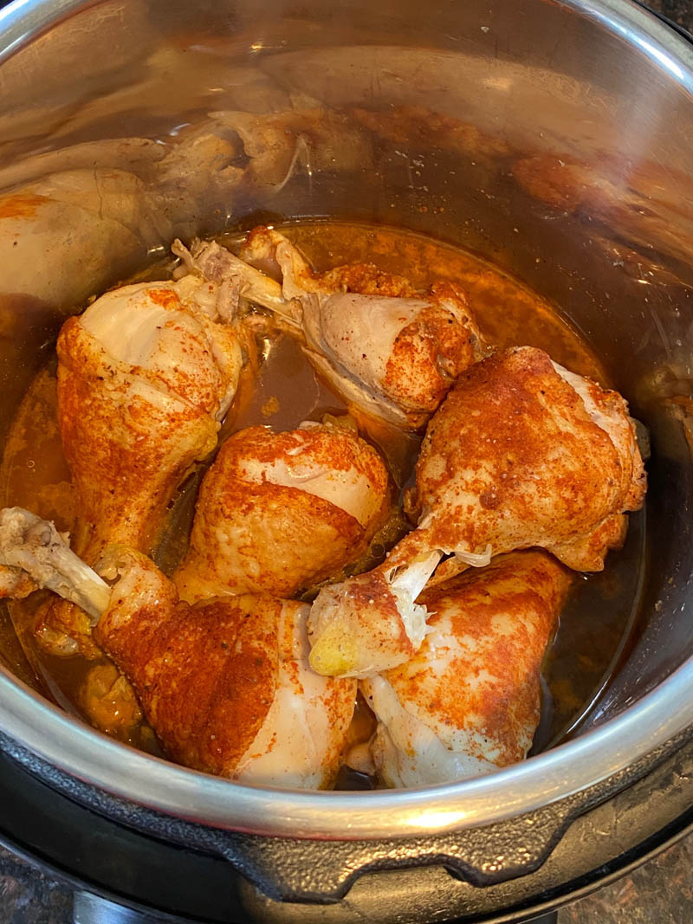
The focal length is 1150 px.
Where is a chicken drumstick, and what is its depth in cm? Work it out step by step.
Pixel: (492, 499)
Opposite edges: (312, 665), (608, 390)
Apparent size = sqrt((608 - 312)^2 + (665 - 390)^2) = 404 px
Physical size ≈ 12.3 cm
Distance = focal length * physical size / apparent size = 1150 * 12.3 / 404 = 35.0 cm
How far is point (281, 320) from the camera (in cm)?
41.3
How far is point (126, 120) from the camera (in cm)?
37.9
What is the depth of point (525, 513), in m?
0.35
